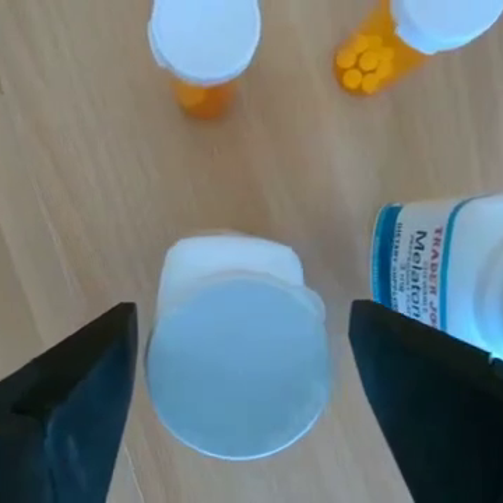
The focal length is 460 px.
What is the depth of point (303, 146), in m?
0.161
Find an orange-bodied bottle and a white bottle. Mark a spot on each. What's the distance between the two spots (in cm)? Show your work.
Orange-bodied bottle: pixel (204, 32), depth ≈ 9.9 cm
White bottle: pixel (238, 355), depth ≈ 8.2 cm
Difference across the image ≈ 6.7 cm
Depth difference = 9.9 - 8.2 = 1.7 cm
Total distance = √(difference across the image² + depth difference²) = √(6.7² + 1.7²) = 6.9 cm
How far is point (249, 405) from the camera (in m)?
0.083
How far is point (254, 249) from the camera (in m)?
0.101
